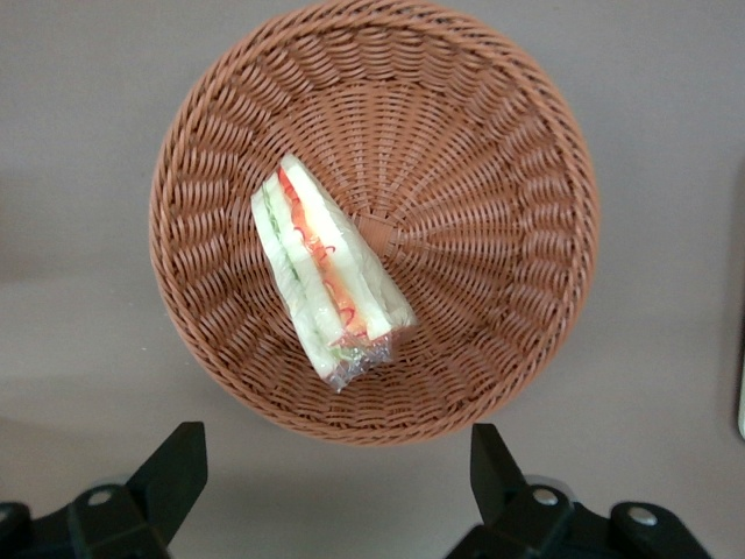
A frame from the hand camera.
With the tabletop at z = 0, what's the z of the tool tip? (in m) 0.198 m
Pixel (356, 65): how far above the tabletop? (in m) 0.026 m
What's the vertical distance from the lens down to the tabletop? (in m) 0.346 m
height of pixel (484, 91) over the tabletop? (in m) 0.036 m
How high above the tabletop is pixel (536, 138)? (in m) 0.043 m
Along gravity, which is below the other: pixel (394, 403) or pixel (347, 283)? pixel (394, 403)
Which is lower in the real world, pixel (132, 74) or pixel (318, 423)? pixel (132, 74)
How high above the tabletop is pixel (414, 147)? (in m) 0.017 m
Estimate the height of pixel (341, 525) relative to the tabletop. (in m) 0.000 m
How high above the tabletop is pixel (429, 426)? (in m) 0.057 m
